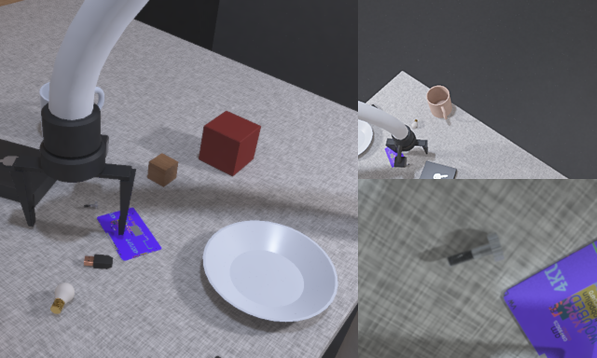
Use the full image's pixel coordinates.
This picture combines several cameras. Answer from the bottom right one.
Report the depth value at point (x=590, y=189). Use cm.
7.0 cm.
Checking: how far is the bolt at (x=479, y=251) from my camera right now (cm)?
6.9 cm.
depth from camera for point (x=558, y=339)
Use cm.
8.6 cm.
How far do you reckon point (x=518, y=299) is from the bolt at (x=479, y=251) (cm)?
2.6 cm.
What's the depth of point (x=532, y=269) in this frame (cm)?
7.8 cm.
